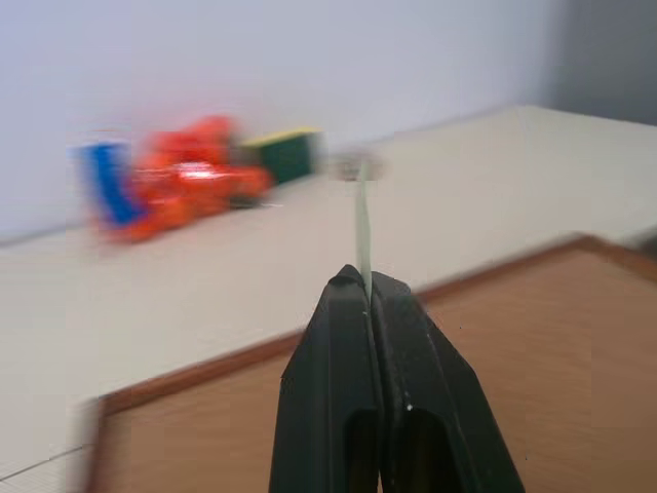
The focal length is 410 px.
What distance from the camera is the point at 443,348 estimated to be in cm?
6.9

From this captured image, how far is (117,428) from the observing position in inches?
9.09

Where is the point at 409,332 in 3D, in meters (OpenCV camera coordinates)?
(0.014, 0.014, 0.070)

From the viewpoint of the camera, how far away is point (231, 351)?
288 mm

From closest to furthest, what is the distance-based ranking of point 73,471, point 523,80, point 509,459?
point 509,459 → point 73,471 → point 523,80

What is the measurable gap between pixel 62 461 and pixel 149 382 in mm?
59

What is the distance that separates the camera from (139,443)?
221mm

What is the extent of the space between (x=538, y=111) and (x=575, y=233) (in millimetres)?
531

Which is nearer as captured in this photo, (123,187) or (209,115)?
(123,187)

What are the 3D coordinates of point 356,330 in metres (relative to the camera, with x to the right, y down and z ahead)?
(0.005, 0.014, 0.071)

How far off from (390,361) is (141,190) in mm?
458

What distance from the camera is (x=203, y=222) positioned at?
0.49 metres

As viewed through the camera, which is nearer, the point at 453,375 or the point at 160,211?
the point at 453,375

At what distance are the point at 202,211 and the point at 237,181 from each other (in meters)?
0.05

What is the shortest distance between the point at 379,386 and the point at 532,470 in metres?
0.16

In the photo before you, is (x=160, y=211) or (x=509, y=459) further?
(x=160, y=211)

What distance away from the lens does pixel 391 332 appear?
70mm

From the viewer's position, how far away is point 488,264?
12.91 inches

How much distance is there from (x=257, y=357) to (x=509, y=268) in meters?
0.20

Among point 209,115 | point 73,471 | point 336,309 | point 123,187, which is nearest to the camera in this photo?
point 336,309

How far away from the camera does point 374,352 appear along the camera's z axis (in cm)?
6.8

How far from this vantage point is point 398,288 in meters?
0.08

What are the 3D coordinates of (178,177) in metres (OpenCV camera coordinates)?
(-0.170, -0.083, 0.457)
